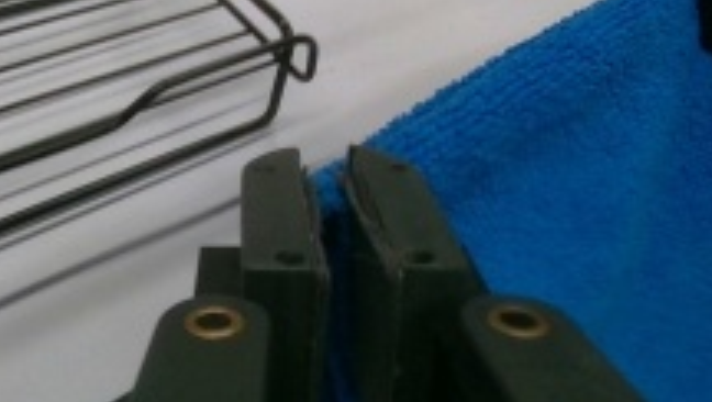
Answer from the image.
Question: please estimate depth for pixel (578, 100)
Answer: ~14.7 cm

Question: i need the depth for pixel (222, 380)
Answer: ~6.3 cm

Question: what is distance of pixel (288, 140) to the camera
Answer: ~27.0 cm

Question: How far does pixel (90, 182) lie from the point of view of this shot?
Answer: ~23.4 cm

